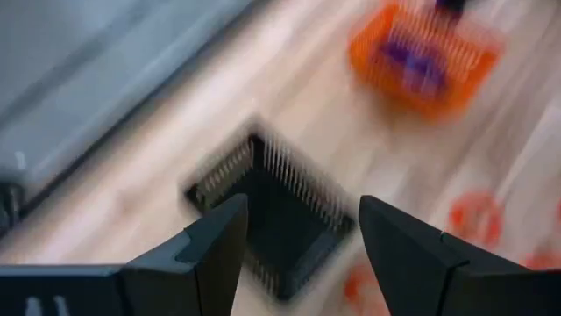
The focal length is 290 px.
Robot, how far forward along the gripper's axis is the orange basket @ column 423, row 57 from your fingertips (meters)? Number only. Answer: 0.287
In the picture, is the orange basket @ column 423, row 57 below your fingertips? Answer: no
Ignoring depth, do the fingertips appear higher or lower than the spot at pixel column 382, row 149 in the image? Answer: lower
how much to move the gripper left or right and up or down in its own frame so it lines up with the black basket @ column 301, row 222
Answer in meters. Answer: 0.010 right; 0.121 down
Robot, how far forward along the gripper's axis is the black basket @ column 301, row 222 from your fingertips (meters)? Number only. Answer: 0.184
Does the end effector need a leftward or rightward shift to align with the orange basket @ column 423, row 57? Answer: right
